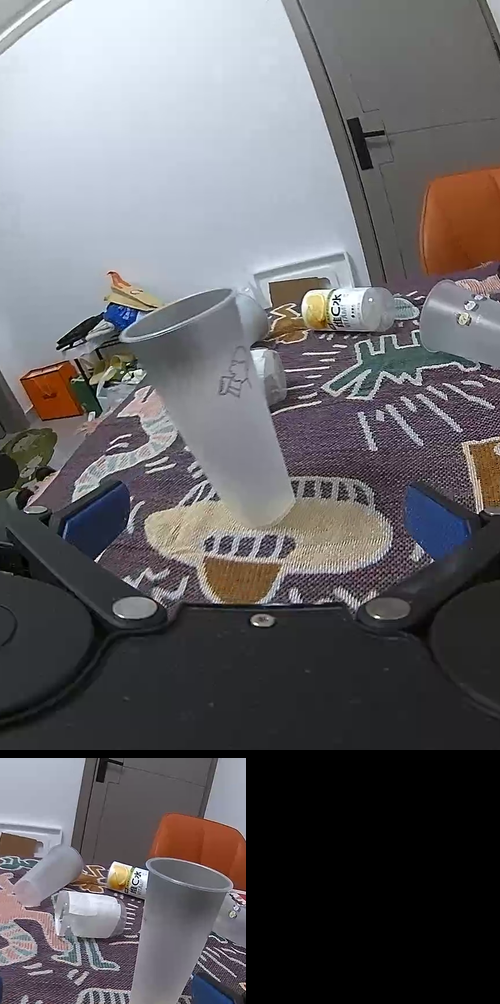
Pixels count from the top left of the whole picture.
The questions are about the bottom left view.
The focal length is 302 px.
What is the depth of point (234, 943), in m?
0.515
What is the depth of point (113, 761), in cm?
166.5
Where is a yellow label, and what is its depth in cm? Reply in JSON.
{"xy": [127, 885], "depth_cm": 59.5}
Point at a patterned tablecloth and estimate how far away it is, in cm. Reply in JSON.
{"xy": [29, 957], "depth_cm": 38.0}
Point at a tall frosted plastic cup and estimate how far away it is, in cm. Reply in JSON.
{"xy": [176, 941], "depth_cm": 25.9}
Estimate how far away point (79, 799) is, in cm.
174.8
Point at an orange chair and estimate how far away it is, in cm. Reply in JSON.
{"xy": [202, 852], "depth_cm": 104.9}
